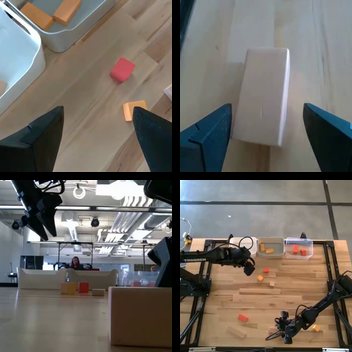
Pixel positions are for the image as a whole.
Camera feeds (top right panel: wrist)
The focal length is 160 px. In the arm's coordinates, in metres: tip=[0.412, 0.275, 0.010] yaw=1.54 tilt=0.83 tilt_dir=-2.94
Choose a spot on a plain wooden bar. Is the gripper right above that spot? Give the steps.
Plain wooden bar: pixel (262, 93)
Spot straight below the gripper: (269, 109)
Gap right in the picture ≈ -0.001 m
Gap up in the picture ≈ 0.006 m
Picture right, in the arm's axes = (cos(yaw), sin(yaw)) = (cos(1.54), sin(1.54)) = (0.031, 1.000)
Picture up, in the arm's axes = (-sin(yaw), cos(yaw)) = (-1.000, 0.031)
Move = gap right × picture right + gap up × picture up = -0.001 × (0.031, 1.000) + 0.006 × (-1.000, 0.031) = (-0.006, -0.001) m
Target = tip + move = (0.412, 0.275) + (-0.006, -0.001) = (0.406, 0.274) m
Distance to move = √((-0.006)² + (-0.001)²) = 0.006 m
Lined up (within 0.02 m)? 0.006 < 0.02, so yes
